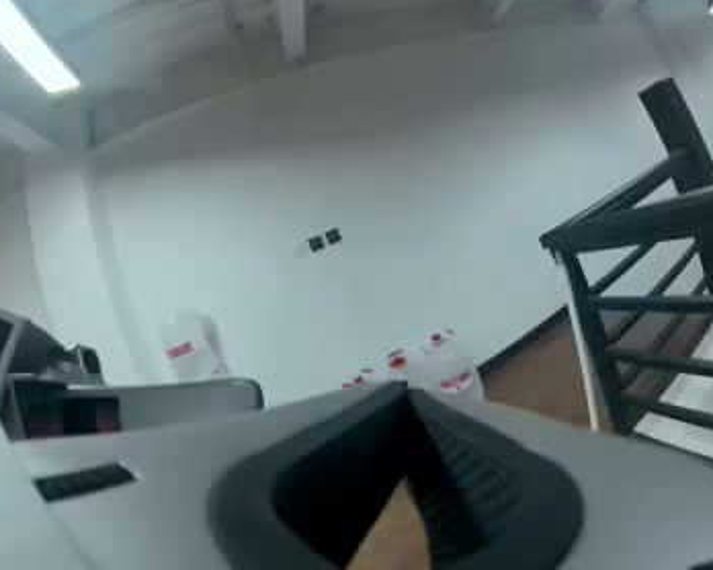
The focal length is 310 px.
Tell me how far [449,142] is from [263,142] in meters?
1.41

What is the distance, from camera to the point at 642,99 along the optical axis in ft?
3.11

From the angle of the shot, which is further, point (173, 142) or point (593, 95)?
point (593, 95)

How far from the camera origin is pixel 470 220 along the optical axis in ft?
7.22

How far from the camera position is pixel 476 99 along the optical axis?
7.123ft

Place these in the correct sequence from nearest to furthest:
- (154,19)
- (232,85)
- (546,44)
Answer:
(154,19) < (232,85) < (546,44)

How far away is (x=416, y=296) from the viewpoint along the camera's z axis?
218.4cm

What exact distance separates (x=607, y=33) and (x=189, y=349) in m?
5.52

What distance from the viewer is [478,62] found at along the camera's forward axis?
7.080 ft

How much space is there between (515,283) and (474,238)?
50.6 cm

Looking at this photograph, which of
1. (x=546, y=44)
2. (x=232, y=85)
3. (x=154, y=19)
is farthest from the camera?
(x=546, y=44)

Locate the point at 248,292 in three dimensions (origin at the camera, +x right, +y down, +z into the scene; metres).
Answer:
(-0.714, 0.059, 2.072)

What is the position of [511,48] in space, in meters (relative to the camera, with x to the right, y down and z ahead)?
(1.457, -2.262, 2.191)

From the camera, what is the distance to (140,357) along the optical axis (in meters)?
2.02

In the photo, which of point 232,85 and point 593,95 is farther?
point 593,95

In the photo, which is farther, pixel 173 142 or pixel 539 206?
pixel 539 206

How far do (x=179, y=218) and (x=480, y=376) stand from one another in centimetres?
242.1

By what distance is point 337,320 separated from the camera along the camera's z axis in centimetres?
213.9

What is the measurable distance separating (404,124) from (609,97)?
261.7 centimetres

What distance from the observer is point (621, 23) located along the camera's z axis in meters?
2.38

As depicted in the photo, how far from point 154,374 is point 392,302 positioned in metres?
1.73

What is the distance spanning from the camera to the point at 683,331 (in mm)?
1221

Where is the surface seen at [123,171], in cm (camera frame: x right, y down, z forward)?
(-170.6, -73.1, 191.9)
